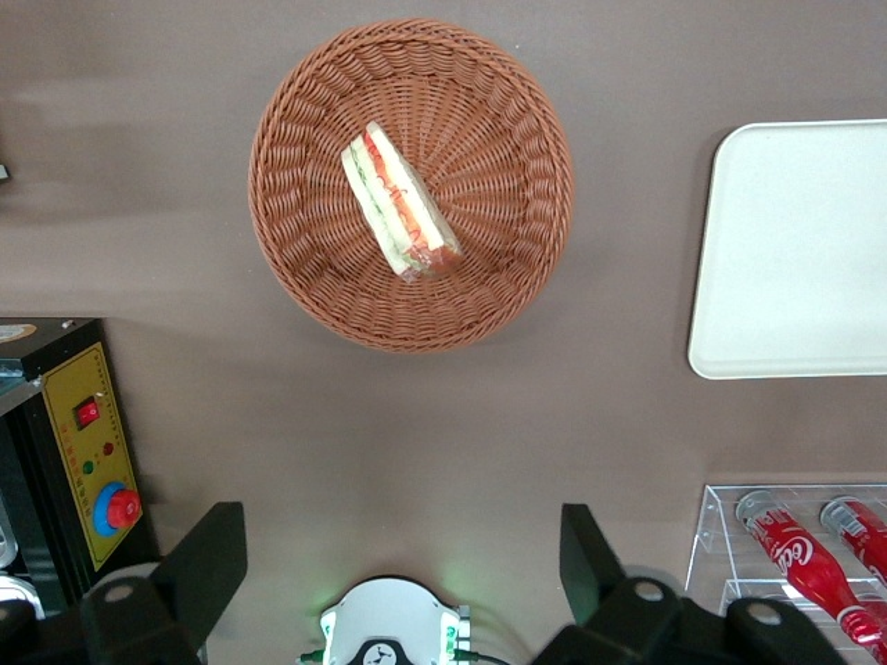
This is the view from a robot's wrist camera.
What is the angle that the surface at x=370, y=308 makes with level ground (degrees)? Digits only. 54
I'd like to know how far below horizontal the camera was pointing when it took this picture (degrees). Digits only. 70
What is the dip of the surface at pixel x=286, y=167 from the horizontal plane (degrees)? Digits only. 60
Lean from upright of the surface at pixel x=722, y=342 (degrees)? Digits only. 90
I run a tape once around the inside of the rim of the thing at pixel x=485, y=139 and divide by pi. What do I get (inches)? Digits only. 10.7
